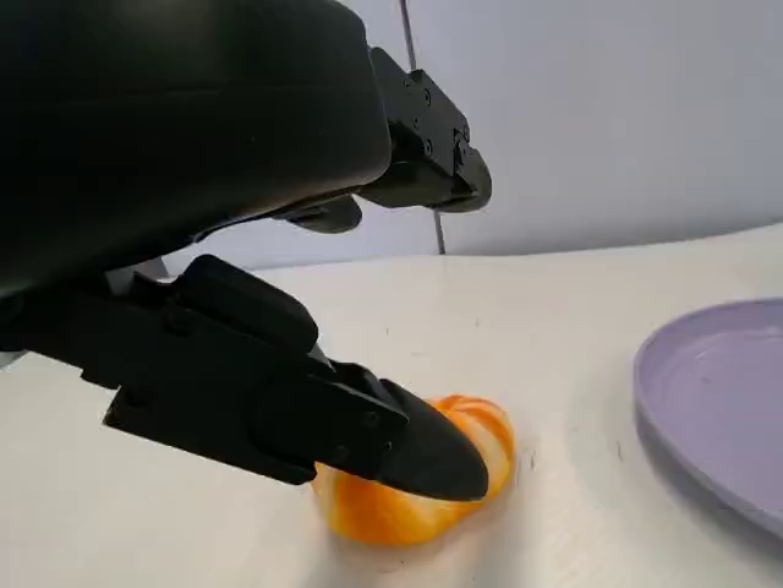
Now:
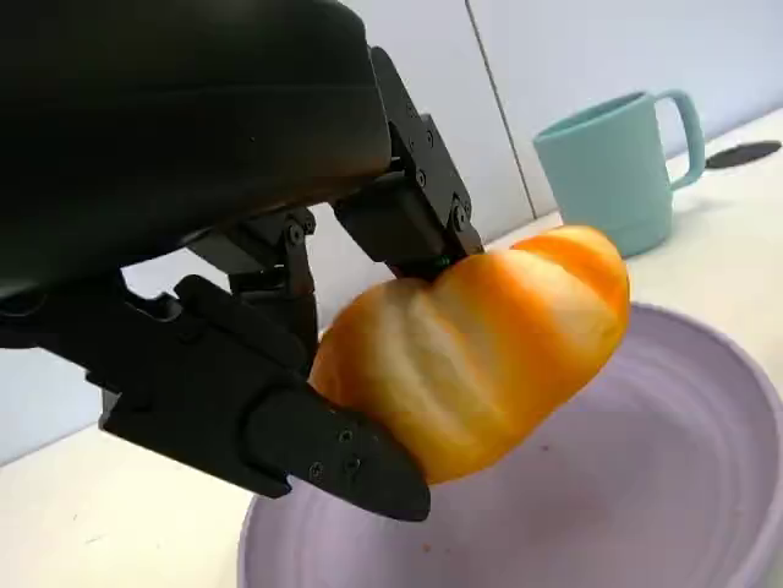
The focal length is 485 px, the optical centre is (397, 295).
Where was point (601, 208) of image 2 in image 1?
out of view
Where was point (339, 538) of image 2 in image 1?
[694, 452]
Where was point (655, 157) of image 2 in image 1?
out of view
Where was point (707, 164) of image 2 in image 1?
out of view
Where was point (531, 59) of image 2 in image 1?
out of view
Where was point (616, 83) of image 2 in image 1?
out of view
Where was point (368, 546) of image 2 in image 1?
[725, 468]
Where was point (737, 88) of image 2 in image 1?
out of view
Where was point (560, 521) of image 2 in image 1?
out of view
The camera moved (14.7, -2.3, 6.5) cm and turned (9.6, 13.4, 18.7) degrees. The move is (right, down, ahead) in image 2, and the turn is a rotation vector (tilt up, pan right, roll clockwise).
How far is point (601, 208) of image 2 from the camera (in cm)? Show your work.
In image 1: out of view, so can't triangulate
Estimated depth ≈ 33.7 cm
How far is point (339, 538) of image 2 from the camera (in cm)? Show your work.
In image 1: (694, 452)
Lens distortion: small
Corrected for the turn = (694, 452) rotated by (-9.6, -13.4, -18.7) degrees = (610, 440)
Shift in x = 610 − 339 = 271 px
Pixels from centre = 610 − 397 = 213 px
Depth = (focal length × move right − pixels from centre × move ahead) ÷ shift = (485 × 14.7 − 213 × 6.5) ÷ 271 = (7129.5 − 1384.5) ÷ 271 = 5745 ÷ 271 = 21.2 cm
